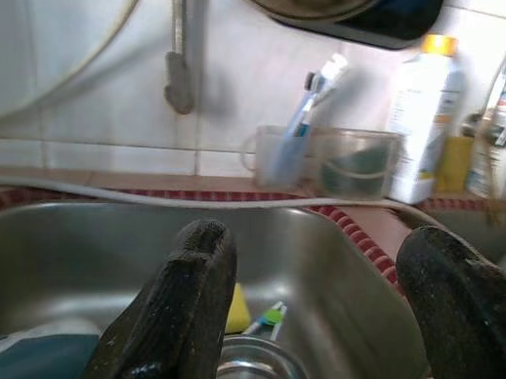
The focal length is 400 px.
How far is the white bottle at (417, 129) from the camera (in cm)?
52.6
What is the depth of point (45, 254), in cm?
44.3
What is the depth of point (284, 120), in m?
0.572
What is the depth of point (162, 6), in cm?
47.0
